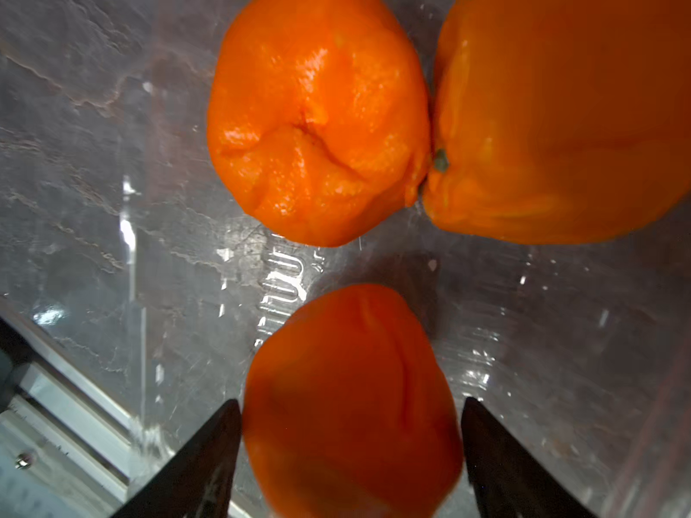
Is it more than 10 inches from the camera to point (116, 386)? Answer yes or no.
no

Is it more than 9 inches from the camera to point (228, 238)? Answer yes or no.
no

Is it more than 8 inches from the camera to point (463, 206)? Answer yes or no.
no

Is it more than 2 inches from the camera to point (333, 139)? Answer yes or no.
yes

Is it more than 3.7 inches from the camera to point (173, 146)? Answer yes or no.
yes

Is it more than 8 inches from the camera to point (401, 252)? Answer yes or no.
no

